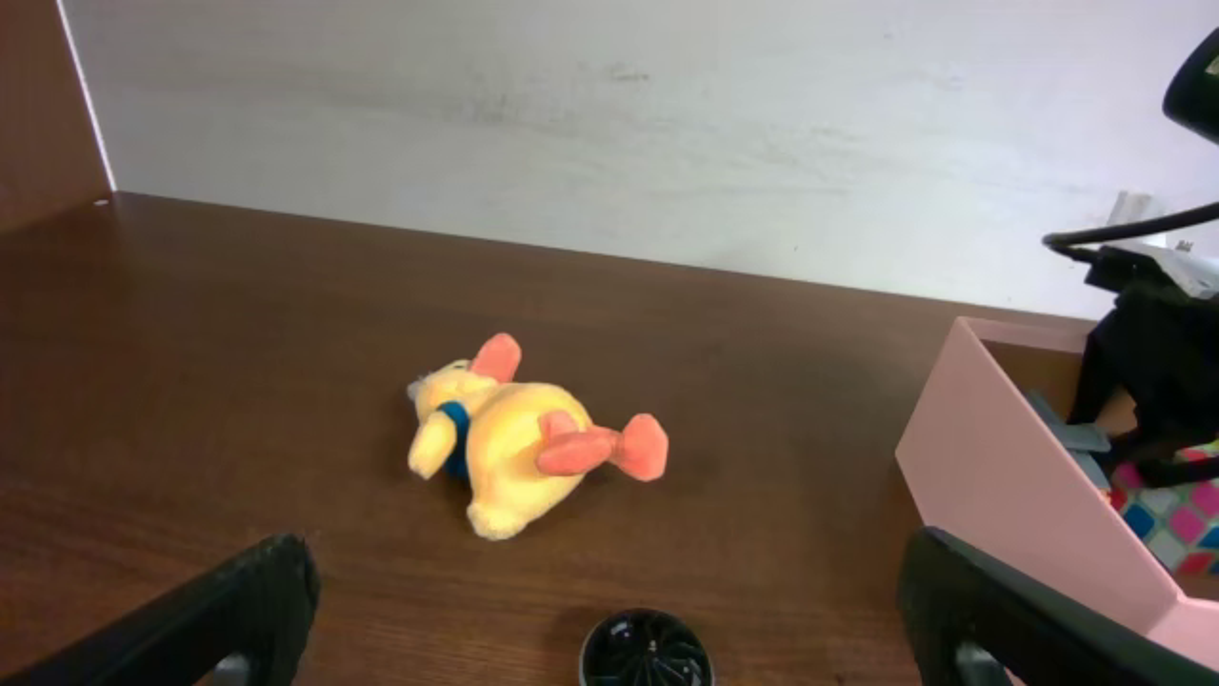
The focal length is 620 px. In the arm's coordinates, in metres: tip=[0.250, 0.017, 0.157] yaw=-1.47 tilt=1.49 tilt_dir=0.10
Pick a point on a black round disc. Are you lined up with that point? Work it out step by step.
Black round disc: at (640, 646)
Where the gripper would land, going straight down: below the picture
Gap right in the picture ≈ 0.031 m
Gap up in the picture ≈ 0.083 m
Picture right, in the arm's axes = (cos(yaw), sin(yaw)) = (cos(-1.47), sin(-1.47)) = (0.101, -0.995)
Picture up, in the arm's axes = (-sin(yaw), cos(yaw)) = (0.995, 0.101)
Move = gap right × picture right + gap up × picture up = 0.031 × (0.101, -0.995) + 0.083 × (0.995, 0.101) = (0.086, -0.022) m
Target = tip + move = (0.250, 0.017) + (0.086, -0.022) = (0.336, -0.005) m
Distance to move = √(0.086² + (-0.022)²) = 0.089 m
Lined up (within 0.02 m)? 0.089 ≥ 0.02, so no
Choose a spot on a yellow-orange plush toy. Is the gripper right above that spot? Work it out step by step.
Yellow-orange plush toy: at (509, 435)
Where the gripper would land, going straight down: below the picture
Gap right in the picture ≈ -0.033 m
Gap up in the picture ≈ 0.168 m
Picture right, in the arm's axes = (cos(yaw), sin(yaw)) = (cos(-1.47), sin(-1.47)) = (0.101, -0.995)
Picture up, in the arm's axes = (-sin(yaw), cos(yaw)) = (0.995, 0.101)
Move = gap right × picture right + gap up × picture up = -0.033 × (0.101, -0.995) + 0.168 × (0.995, 0.101) = (0.164, 0.050) m
Target = tip + move = (0.250, 0.017) + (0.164, 0.050) = (0.414, 0.067) m
Distance to move = √(0.164² + 0.050²) = 0.171 m
Lined up (within 0.02 m)? 0.171 ≥ 0.02, so no
